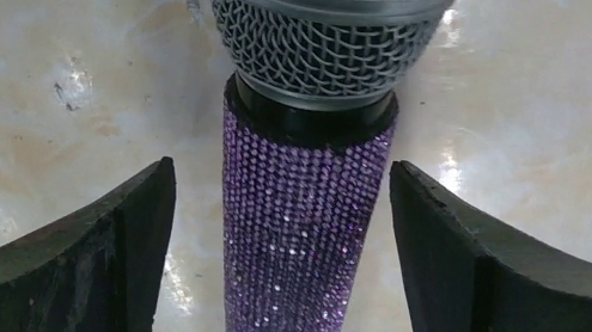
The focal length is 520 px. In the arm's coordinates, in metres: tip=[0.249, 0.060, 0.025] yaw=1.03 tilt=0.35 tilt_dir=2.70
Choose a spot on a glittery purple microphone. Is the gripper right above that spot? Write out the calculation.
Glittery purple microphone: pixel (305, 216)
Where the gripper would land: (282, 170)
Offset right in the picture: about 0.008 m
Offset up in the picture: about 0.007 m (measured in the arm's xy plane; from this camera angle, the point appears below the landing spot)
Picture right, in the arm's axes = (cos(yaw), sin(yaw)) = (cos(1.03), sin(1.03)) = (0.515, 0.857)
Picture up, in the arm's axes = (-sin(yaw), cos(yaw)) = (-0.857, 0.515)
Move = offset right * picture right + offset up * picture up = 0.008 * (0.515, 0.857) + 0.007 * (-0.857, 0.515) = (-0.002, 0.010) m
Target = tip + move = (0.249, 0.060) + (-0.002, 0.010) = (0.247, 0.070) m
Length of the move = sqrt((-0.002)^2 + 0.010^2) = 0.010 m
Lined up (within 0.02 m)? 0.010 < 0.02, so yes
